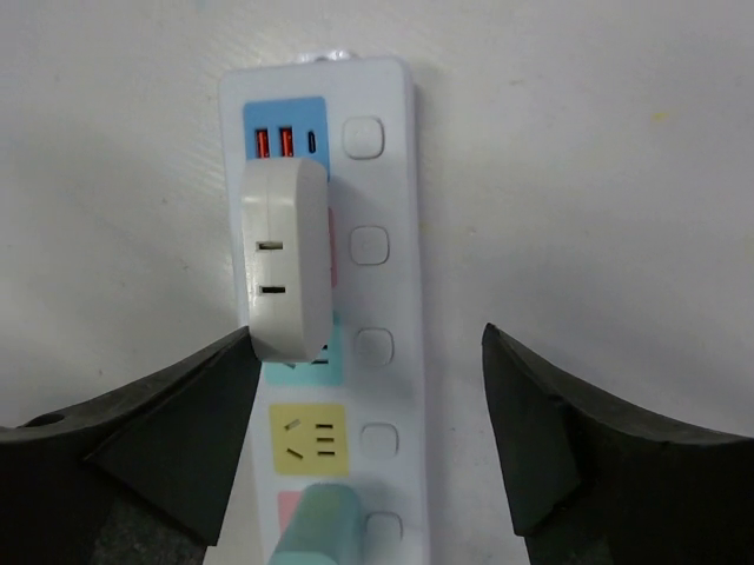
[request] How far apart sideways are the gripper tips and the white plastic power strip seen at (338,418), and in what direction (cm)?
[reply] From here, 1.4 cm left.
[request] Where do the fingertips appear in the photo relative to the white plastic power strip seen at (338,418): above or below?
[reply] The fingertips appear above the white plastic power strip seen at (338,418) in the photo.
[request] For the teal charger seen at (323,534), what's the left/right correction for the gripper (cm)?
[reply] Best guess: 1.7 cm left.
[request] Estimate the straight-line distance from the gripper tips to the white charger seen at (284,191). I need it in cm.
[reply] Close to 5.3 cm.
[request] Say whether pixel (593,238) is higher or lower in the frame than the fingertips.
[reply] Pixel (593,238) is higher in the frame.
